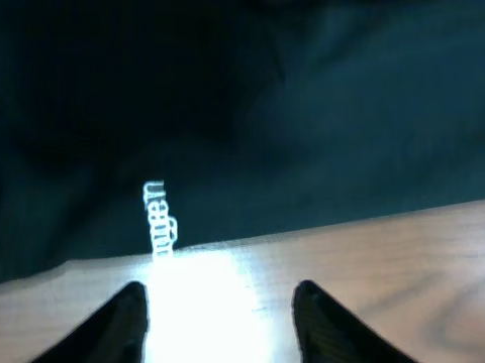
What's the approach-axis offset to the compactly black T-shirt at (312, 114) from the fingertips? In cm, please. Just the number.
8.2
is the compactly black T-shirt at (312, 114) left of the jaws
No.
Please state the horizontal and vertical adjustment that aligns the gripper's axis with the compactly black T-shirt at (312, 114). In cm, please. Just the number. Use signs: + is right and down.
4.4, -3.3
